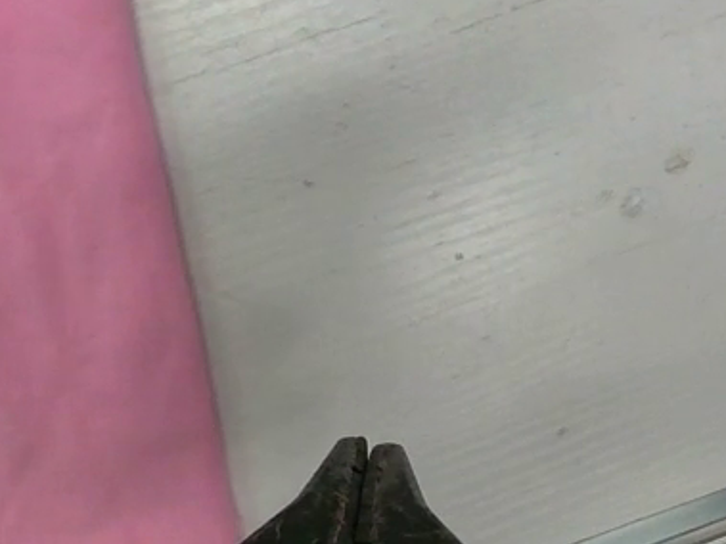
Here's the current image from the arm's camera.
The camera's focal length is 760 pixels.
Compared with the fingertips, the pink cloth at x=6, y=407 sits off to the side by 0.098 meters left.
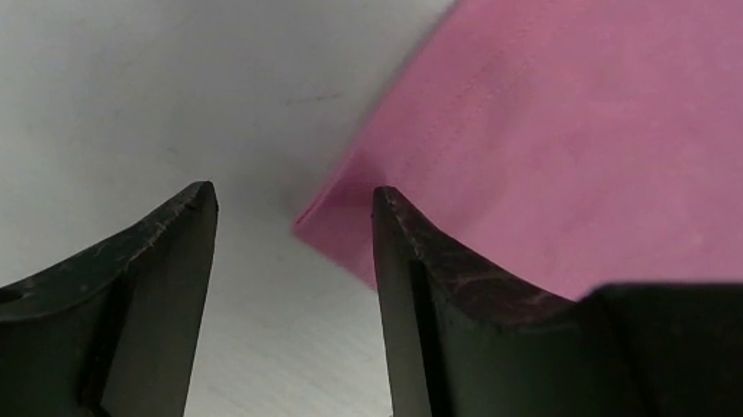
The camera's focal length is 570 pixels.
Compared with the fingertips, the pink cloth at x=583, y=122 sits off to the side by 0.076 meters right.
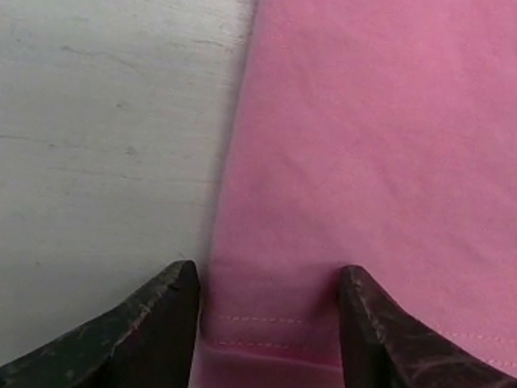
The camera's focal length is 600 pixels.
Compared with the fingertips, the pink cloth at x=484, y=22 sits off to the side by 0.052 meters right.
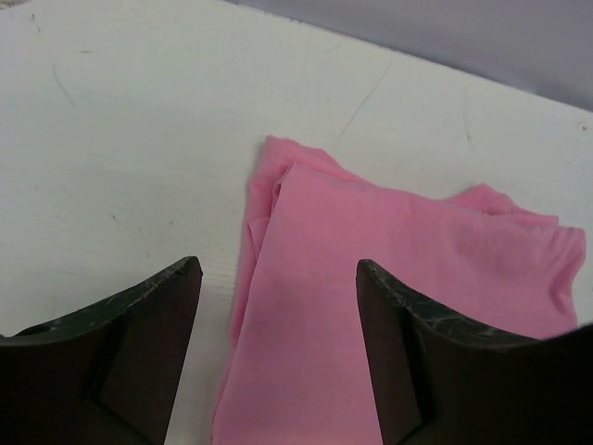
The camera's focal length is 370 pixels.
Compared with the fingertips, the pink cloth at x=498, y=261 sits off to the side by 0.147 meters right.
